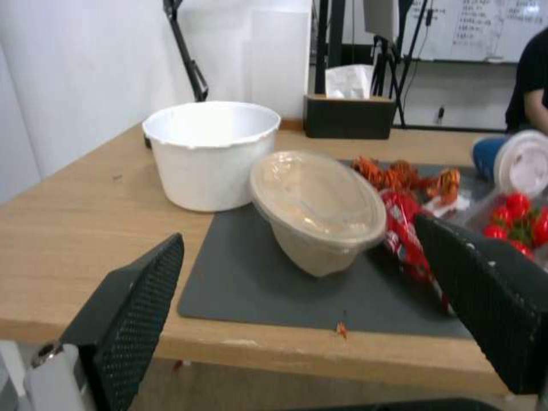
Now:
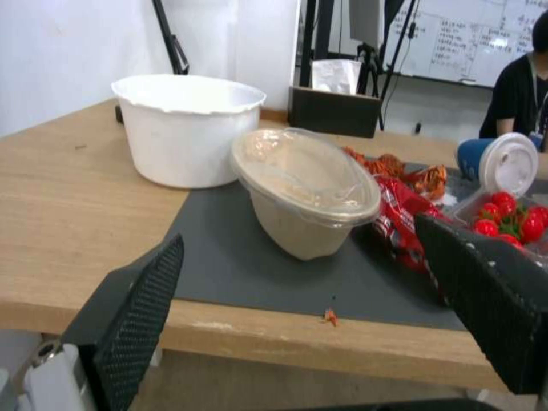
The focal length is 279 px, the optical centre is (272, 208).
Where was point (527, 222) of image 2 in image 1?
[539, 225]
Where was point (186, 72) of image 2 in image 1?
[206, 94]
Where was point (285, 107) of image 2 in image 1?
[301, 115]
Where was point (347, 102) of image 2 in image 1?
[361, 107]
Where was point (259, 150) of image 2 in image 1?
[275, 174]
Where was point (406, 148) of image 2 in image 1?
[421, 147]
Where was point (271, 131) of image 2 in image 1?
[286, 153]
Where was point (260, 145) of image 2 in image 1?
[276, 169]
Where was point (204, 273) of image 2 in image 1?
[230, 294]
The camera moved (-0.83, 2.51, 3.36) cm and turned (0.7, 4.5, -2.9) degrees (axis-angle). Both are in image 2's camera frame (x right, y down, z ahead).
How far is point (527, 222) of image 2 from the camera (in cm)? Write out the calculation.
Match in image 1: (539, 225)
Lens distortion: small
Corrected for the turn = (539, 225) rotated by (-0.7, -4.5, 2.9) degrees = (499, 239)
Shift in x = 499 − 527 = -28 px
Pixels from centre = 499 − 272 = 227 px
Depth = (focal length × move right − pixels from centre × move ahead) / shift = (279 × (-0.83) − 227 × 3.36) / (-28) = (-231.57 − 762.72) / (-28) = -994.29 / (-28) = 35.5 cm
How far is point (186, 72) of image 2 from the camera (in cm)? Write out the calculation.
Match in image 1: (206, 94)
Lens distortion: small, but non-square pixels can throw off triangulation
Estimated depth ≈ 64.4 cm
